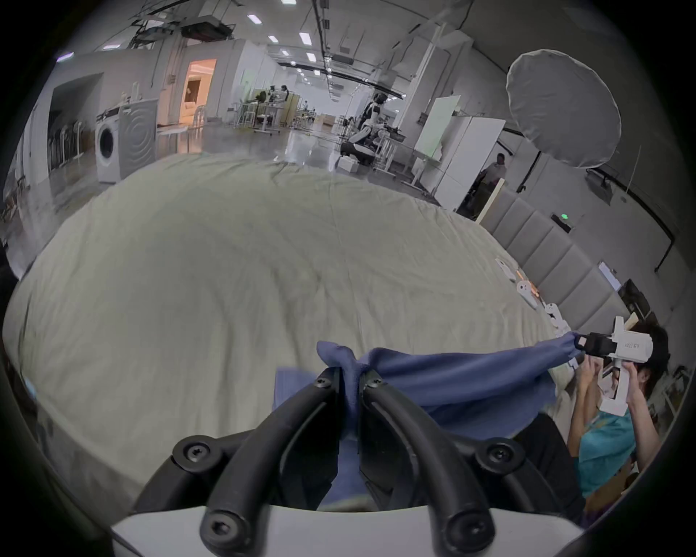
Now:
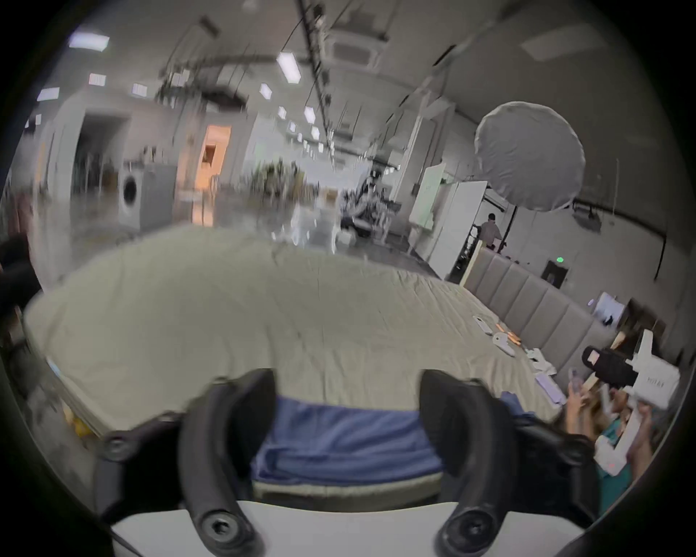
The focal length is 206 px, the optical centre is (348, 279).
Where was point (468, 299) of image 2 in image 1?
[487, 239]
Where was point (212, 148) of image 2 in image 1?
[196, 82]
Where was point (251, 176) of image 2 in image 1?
[241, 103]
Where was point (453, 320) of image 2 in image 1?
[478, 260]
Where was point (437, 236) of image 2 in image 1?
[445, 169]
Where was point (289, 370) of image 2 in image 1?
[313, 329]
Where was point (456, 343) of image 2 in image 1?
[486, 288]
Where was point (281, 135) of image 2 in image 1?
[273, 61]
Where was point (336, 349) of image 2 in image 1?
[369, 295]
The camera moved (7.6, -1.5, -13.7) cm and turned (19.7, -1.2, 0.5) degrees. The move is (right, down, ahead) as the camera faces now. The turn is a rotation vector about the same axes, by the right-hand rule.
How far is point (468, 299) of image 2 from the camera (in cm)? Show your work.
In image 1: (487, 239)
Lens distortion: too large to triangulate
Estimated depth ~ 119.2 cm
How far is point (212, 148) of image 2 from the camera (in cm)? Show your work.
In image 1: (196, 82)
Lens distortion: too large to triangulate
Estimated depth ~ 514.2 cm
